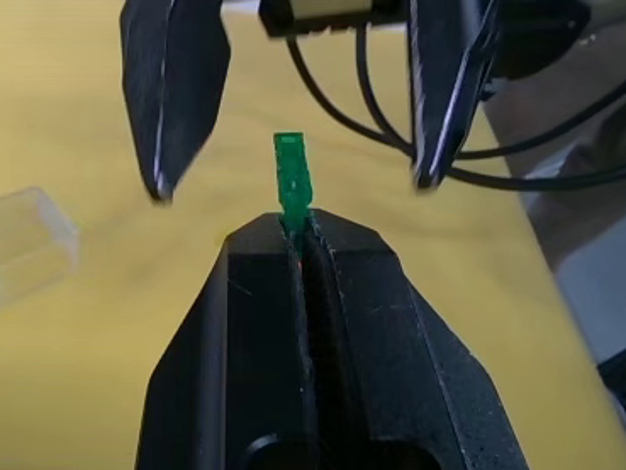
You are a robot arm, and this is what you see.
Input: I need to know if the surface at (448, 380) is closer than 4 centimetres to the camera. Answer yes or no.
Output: No.
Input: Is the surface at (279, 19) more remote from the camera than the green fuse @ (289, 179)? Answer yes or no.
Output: Yes.
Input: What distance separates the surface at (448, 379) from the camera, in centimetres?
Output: That's 6.7 centimetres.
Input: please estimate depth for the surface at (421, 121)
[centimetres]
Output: It's 11.1 centimetres away.
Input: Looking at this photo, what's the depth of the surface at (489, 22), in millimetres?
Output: Around 111 millimetres.
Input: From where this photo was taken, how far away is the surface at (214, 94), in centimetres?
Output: Somewhere near 14.0 centimetres.
